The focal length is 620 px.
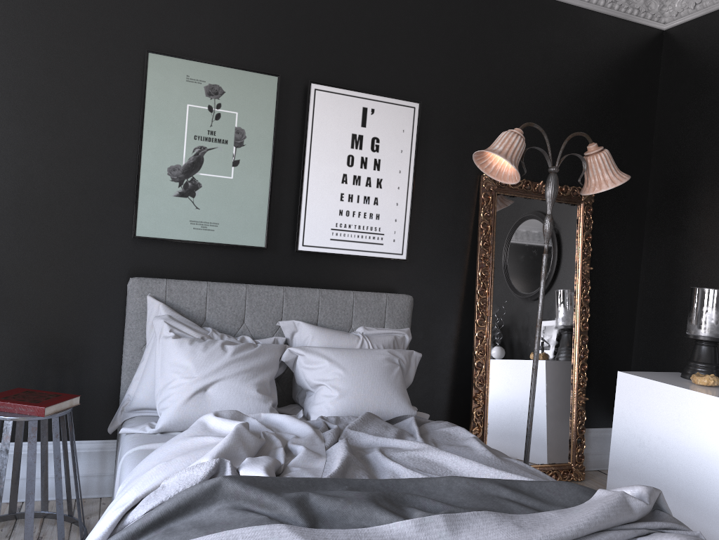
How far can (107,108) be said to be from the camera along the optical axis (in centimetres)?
355

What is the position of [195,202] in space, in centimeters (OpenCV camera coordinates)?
(-98, -47, 370)

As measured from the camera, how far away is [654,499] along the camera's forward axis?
220cm

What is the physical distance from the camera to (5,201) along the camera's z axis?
340 centimetres

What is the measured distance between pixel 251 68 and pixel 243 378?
6.28 ft

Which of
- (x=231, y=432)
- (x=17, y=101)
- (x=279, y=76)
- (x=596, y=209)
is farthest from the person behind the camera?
(x=596, y=209)

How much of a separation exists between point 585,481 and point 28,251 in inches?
160

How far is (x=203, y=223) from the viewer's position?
147 inches

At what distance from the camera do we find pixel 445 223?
4.37 meters

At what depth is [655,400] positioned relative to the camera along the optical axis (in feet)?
13.1

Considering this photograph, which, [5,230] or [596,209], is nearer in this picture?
[5,230]

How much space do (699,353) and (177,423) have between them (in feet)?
11.1

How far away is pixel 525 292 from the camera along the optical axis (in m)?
4.53

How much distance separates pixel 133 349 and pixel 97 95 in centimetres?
145

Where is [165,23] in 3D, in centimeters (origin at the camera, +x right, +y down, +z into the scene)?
(-113, -151, 363)

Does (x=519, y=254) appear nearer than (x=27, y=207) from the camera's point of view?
No

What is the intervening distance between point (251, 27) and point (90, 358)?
2197mm

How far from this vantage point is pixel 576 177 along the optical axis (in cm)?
474

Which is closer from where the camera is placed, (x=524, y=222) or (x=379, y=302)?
(x=379, y=302)

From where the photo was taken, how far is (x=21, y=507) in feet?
11.3

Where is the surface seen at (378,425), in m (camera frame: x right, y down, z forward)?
(0.09, 0.68, 2.99)

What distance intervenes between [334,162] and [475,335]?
1540 millimetres

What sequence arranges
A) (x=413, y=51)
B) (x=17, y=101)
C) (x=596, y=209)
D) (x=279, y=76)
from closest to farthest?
(x=17, y=101) < (x=279, y=76) < (x=413, y=51) < (x=596, y=209)
